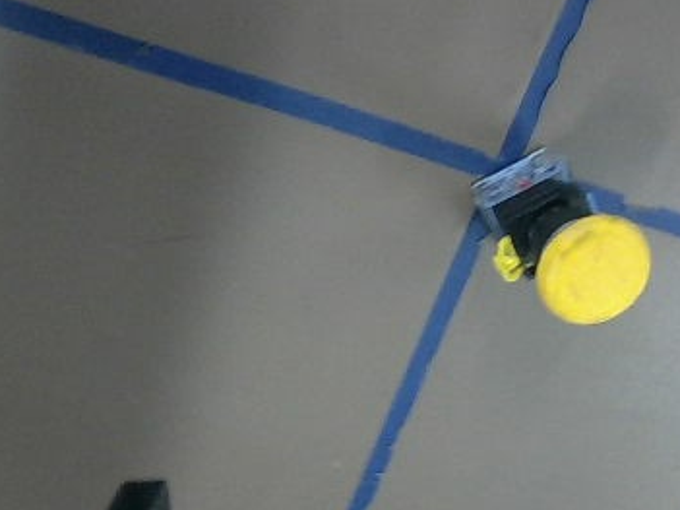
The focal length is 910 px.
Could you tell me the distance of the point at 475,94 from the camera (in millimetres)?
334

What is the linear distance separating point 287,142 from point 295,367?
96 mm

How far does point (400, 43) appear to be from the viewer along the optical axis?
32.2 cm

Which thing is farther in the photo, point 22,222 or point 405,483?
point 405,483

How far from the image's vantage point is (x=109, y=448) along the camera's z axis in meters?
0.374

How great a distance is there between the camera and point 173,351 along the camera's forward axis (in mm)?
359

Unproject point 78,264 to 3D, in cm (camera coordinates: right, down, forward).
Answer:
(-9.6, 0.4, 33.8)

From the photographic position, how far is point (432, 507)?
16.36 inches

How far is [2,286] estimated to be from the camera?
0.337m

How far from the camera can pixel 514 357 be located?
1.270 feet

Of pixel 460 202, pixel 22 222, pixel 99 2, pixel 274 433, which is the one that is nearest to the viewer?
pixel 99 2

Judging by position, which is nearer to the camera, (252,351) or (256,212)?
(256,212)

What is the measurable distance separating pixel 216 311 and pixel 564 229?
14.2 centimetres

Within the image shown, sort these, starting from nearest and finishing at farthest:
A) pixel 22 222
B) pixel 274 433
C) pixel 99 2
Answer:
pixel 99 2 < pixel 22 222 < pixel 274 433

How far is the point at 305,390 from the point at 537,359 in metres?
0.102

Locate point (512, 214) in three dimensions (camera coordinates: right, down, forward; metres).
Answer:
(0.061, -0.014, 0.320)

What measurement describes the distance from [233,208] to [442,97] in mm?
87

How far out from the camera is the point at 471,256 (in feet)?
1.191

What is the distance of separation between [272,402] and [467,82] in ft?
0.499

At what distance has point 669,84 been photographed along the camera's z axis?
0.345 m

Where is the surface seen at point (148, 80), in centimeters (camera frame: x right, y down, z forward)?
(-6.5, -5.9, 31.3)

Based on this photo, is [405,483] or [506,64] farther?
[405,483]

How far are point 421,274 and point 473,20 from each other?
0.101 metres
